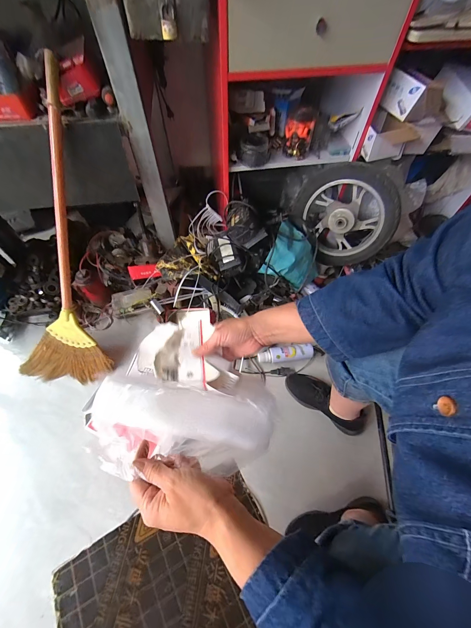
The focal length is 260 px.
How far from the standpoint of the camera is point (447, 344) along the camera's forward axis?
0.244m

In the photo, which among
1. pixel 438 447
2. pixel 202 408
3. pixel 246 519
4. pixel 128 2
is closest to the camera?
pixel 438 447

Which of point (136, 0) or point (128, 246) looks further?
point (128, 246)

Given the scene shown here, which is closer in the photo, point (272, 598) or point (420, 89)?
point (272, 598)

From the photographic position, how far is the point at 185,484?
27.5cm

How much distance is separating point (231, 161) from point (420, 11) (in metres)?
0.549

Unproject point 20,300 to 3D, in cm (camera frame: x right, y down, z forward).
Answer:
(-75.8, -4.8, 93.0)

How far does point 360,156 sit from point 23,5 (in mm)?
1006

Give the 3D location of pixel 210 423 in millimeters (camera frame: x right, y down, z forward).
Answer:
(-36, 153, 370)

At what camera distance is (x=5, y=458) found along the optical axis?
0.767 m

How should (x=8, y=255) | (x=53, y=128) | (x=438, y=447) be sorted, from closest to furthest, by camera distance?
(x=438, y=447)
(x=53, y=128)
(x=8, y=255)

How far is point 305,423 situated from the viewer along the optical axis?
823mm

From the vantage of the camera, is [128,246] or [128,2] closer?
[128,2]

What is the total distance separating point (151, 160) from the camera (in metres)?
0.755

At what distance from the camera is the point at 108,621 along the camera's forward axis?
15.49 inches

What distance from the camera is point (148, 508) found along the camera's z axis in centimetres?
27.2

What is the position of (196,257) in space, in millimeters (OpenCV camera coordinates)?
(-133, -196, 910)

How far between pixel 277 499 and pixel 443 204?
1.359m

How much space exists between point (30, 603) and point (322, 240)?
137.9 centimetres

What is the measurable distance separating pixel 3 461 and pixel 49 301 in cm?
49.8

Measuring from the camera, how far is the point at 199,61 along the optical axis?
0.796 meters

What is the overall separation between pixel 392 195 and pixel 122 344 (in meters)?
1.052

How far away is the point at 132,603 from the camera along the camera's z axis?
405 mm
